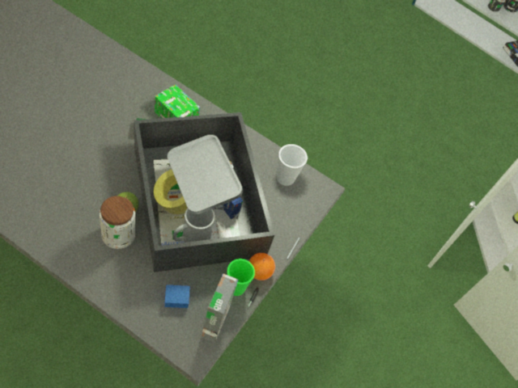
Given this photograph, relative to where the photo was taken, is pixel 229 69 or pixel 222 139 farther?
pixel 229 69

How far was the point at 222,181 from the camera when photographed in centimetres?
159.2

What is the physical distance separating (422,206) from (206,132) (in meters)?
1.177

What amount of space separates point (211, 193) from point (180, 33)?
1.540 meters

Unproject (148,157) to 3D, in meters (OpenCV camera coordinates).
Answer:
(-0.314, -0.105, 1.752)

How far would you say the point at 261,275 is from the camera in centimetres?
156.0

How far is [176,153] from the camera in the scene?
5.504 ft

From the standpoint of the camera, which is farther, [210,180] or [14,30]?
[14,30]

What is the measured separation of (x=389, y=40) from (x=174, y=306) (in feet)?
6.864

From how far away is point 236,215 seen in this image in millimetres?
1686

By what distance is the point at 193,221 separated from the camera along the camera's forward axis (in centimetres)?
164.3

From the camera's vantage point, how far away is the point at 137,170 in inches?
67.90

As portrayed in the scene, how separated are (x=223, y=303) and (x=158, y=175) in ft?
1.702

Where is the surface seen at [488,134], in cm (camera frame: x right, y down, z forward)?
(106.4, -27.6, 285.9)

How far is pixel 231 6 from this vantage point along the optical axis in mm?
3053

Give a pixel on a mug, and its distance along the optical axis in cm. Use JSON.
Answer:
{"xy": [197, 221], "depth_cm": 164.7}

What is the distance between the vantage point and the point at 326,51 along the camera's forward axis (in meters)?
2.987
